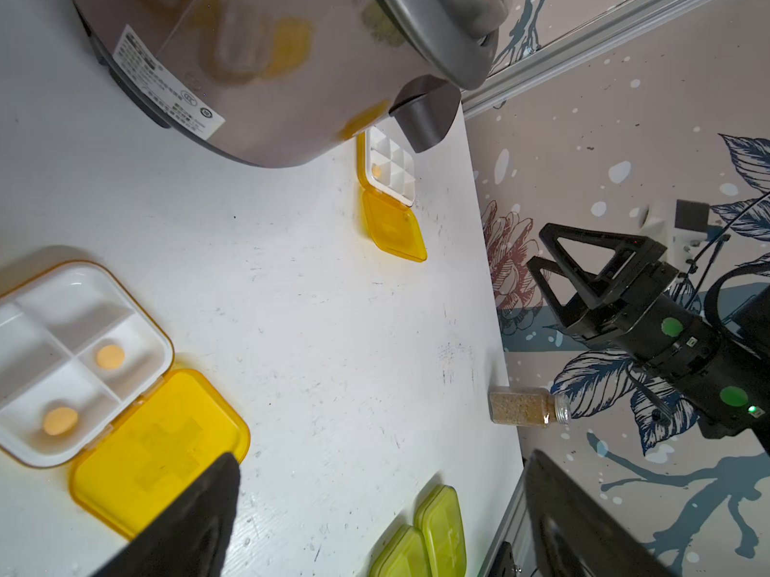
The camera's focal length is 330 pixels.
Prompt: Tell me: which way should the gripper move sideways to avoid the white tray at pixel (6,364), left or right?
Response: Right.

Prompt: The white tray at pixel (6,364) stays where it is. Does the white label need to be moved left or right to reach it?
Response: Left.

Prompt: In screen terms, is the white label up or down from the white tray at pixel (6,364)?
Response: Up.

